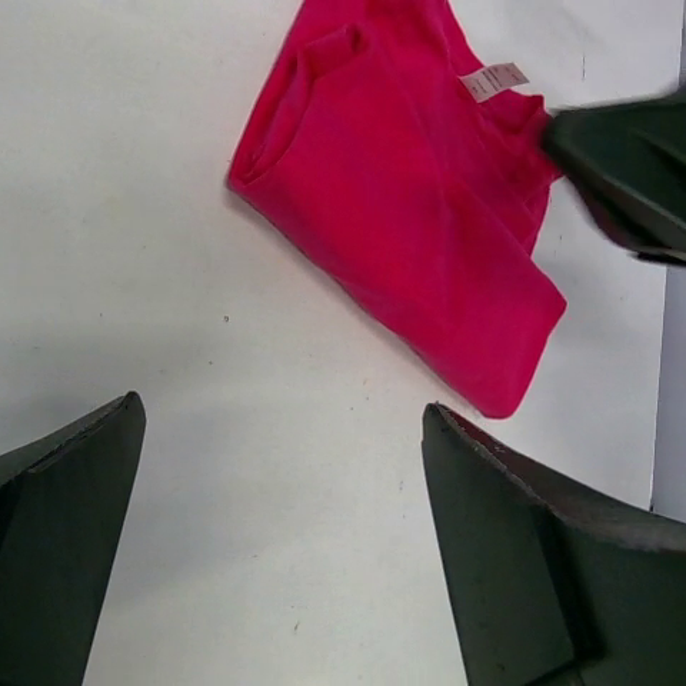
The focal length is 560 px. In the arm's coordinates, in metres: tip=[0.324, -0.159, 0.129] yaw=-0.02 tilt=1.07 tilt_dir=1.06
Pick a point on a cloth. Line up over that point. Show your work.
Cloth: at (409, 186)
Going straight down, the gripper lands at: (109, 386)
Offset right in the picture ≈ 0.143 m
Offset up in the picture ≈ 0.104 m
Picture right, in the arm's axes = (cos(yaw), sin(yaw)) = (cos(-0.02), sin(-0.02)) = (1.000, -0.020)
Picture up, in the arm's axes = (-sin(yaw), cos(yaw)) = (0.020, 1.000)
Move = offset right × picture right + offset up × picture up = 0.143 × (1.000, -0.020) + 0.104 × (0.020, 1.000) = (0.145, 0.101) m
Goal = tip + move = (0.324, -0.159) + (0.145, 0.101) = (0.469, -0.058) m
Distance to move = √(0.145² + 0.101²) = 0.177 m
Lined up before moving (within 0.02 m)? 0.177 ≥ 0.02, so no
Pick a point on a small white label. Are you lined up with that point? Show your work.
Small white label: at (488, 82)
Going straight down, the gripper lands at: (109, 386)
Offset right in the picture ≈ 0.231 m
Offset up in the picture ≈ 0.192 m
Picture right, in the arm's axes = (cos(yaw), sin(yaw)) = (cos(-0.02), sin(-0.02)) = (1.000, -0.020)
Picture up, in the arm's axes = (-sin(yaw), cos(yaw)) = (0.020, 1.000)
Move = offset right × picture right + offset up × picture up = 0.231 × (1.000, -0.020) + 0.192 × (0.020, 1.000) = (0.235, 0.187) m
Goal = tip + move = (0.324, -0.159) + (0.235, 0.187) = (0.559, 0.028) m
Distance to move = √(0.235² + 0.187²) = 0.300 m
Lined up (within 0.02 m)? 0.300 ≥ 0.02, so no
